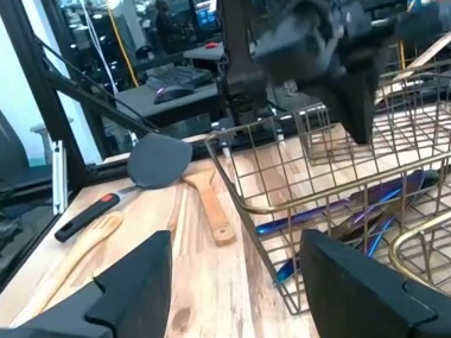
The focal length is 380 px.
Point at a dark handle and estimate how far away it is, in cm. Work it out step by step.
Position in the image: (107, 202)
Opposite edges: (56, 239), (117, 195)
Apparent span = √((117 − 56)² + (239 − 195)²) = 75 px
True span ≈ 11.8 cm
Depth = focal length × true span / apparent span = 380 × 11.8 / 75 = 59.8 cm
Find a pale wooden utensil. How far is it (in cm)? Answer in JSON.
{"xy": [199, 179], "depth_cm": 65.4}
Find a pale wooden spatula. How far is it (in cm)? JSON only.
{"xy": [105, 225], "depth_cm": 59.1}
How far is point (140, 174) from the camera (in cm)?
70.0
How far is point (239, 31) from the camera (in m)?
0.595
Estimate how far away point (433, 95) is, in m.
0.724
